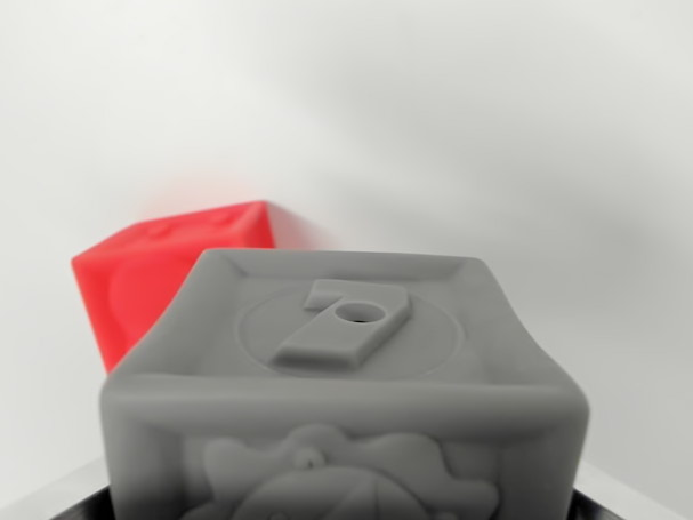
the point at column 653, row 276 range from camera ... 0.236 m
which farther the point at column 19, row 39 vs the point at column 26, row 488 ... the point at column 26, row 488
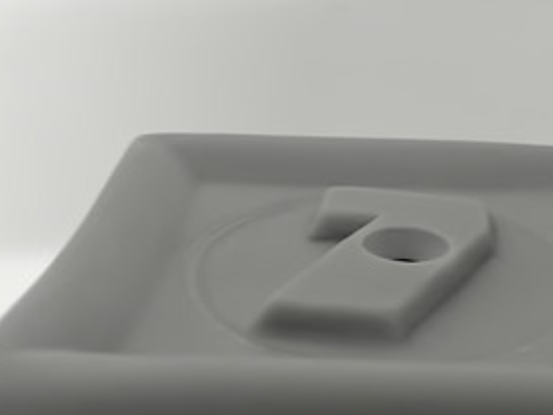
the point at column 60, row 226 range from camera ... 0.171 m
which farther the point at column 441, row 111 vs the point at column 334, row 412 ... the point at column 441, row 111
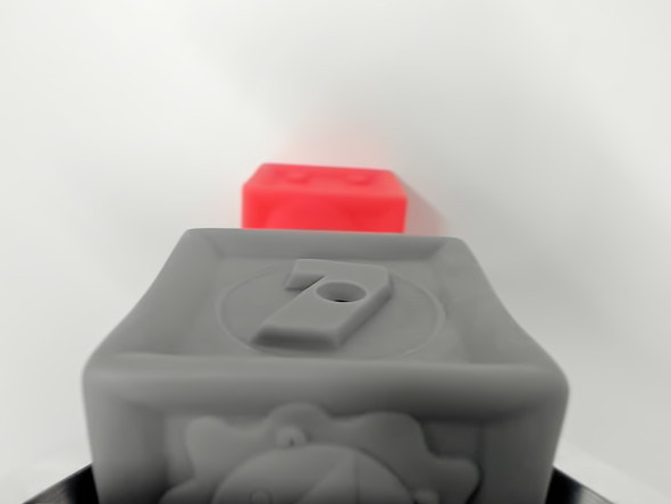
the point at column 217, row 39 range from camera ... 0.221 m
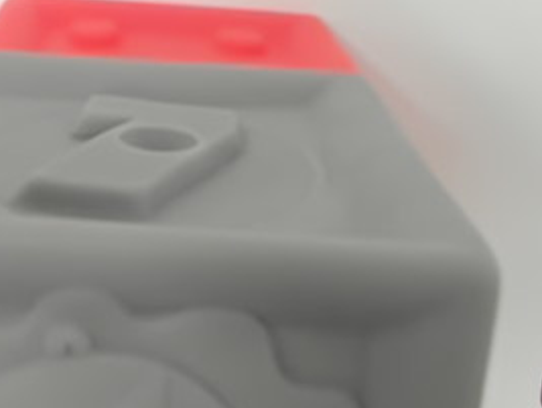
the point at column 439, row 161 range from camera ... 0.188 m
